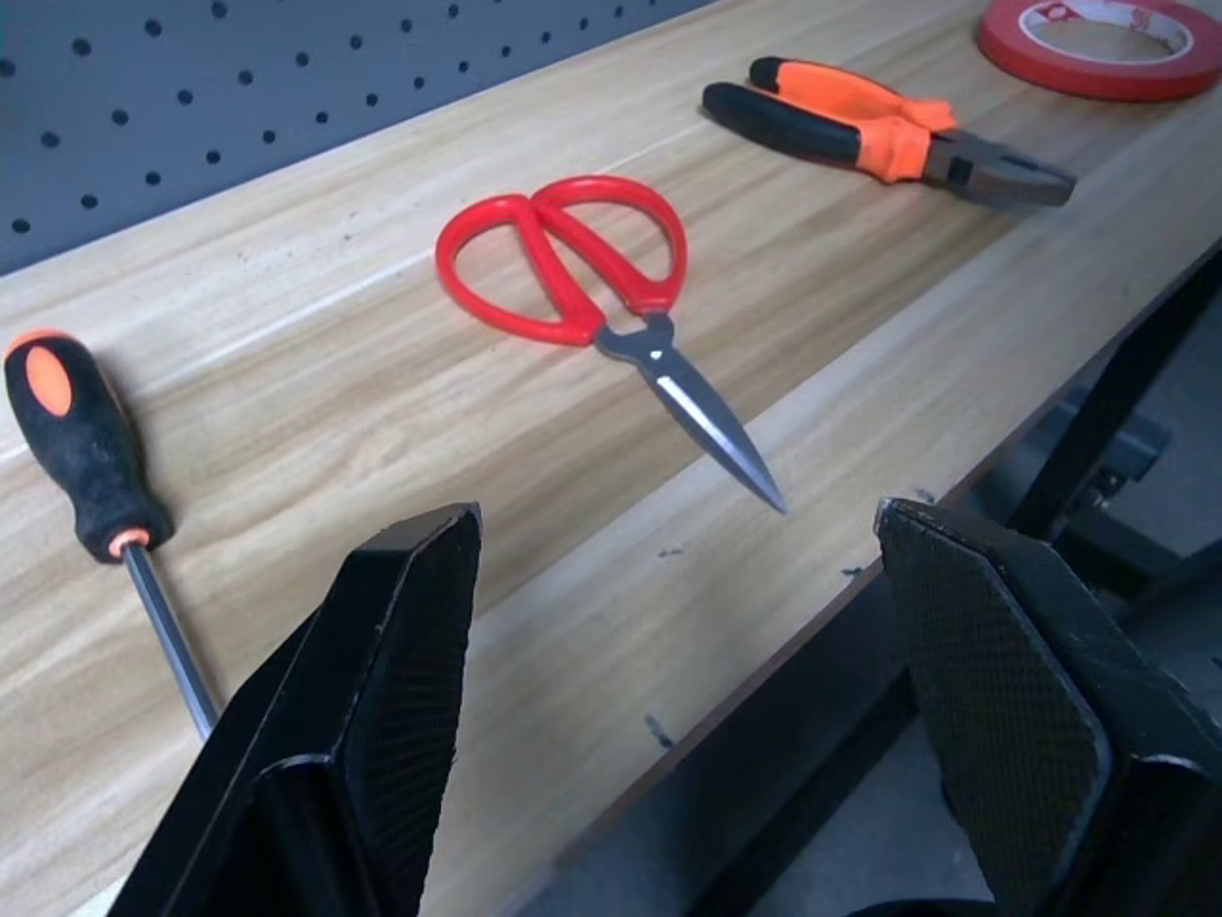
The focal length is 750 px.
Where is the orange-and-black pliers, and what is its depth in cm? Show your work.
Pixel: (808, 109)
Opposite edges: (717, 84), (1073, 184)
Size in pixels = √((1073 - 717)² + (184 - 84)²) = 370 px
Physical size ≈ 15.3 cm
Depth = focal length · physical size / size in pixels = 750 · 15.3 / 370 = 31.0 cm
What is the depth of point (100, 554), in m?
0.20
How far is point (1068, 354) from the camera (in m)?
0.24
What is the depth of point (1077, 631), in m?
0.07
